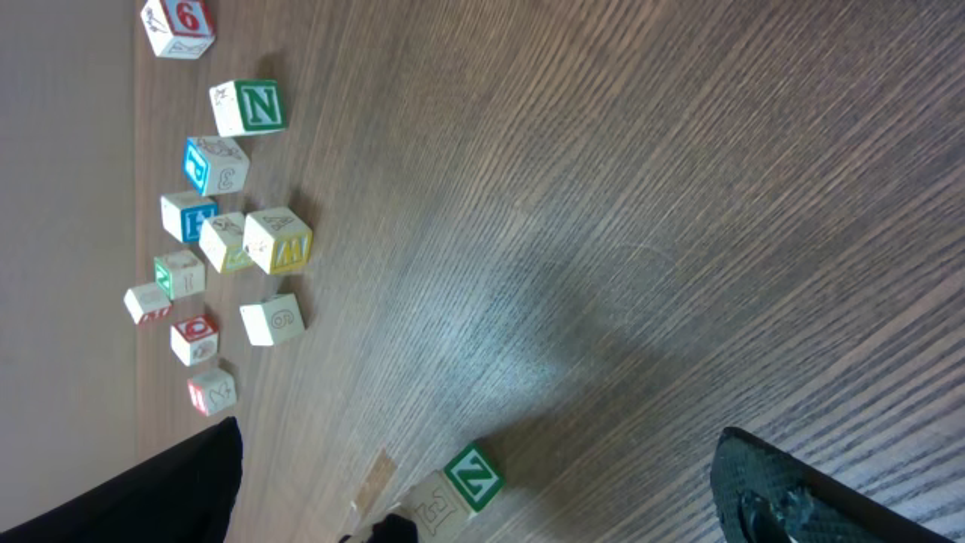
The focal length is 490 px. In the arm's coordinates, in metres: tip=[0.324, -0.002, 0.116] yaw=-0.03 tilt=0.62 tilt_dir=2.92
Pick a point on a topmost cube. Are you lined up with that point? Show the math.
Topmost cube: pixel (178, 27)
Spot straight below the gripper: (665, 276)
Gap right in the picture ≈ -0.316 m
Gap up in the picture ≈ 0.114 m
Picture right, in the arm's axes = (cos(yaw), sin(yaw)) = (cos(-0.03), sin(-0.03)) = (1.000, -0.030)
Picture up, in the arm's axes = (-sin(yaw), cos(yaw)) = (0.030, 1.000)
Move = gap right · picture right + gap up · picture up = -0.316 · (1.000, -0.030) + 0.114 · (0.030, 1.000) = (-0.313, 0.123) m
New position = tip + move = (0.324, -0.002) + (-0.313, 0.123) = (0.011, 0.121) m
Length of the move = √((-0.313)² + 0.123²) = 0.336 m
Lined up (within 0.02 m)? 0.336 ≥ 0.02, so no
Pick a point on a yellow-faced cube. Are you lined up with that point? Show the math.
Yellow-faced cube: pixel (276, 242)
Spot straight below the gripper: (665, 276)
Gap right in the picture ≈ -0.228 m
Gap up in the picture ≈ -0.016 m (measured parallel to the ground, though from here the point appears above the landing spot)
Picture right, in the arm's axes = (cos(yaw), sin(yaw)) = (cos(-0.03), sin(-0.03)) = (1.000, -0.030)
Picture up, in the arm's axes = (-sin(yaw), cos(yaw)) = (0.030, 1.000)
Move = gap right · picture right + gap up · picture up = -0.228 · (1.000, -0.030) + (-0.016) · (0.030, 1.000) = (-0.228, -0.009) m
New position = tip + move = (0.324, -0.002) + (-0.228, -0.009) = (0.096, -0.011) m
Length of the move = √((-0.228)² + (-0.009)²) = 0.228 m
Lined up (within 0.02 m)? 0.228 ≥ 0.02, so no
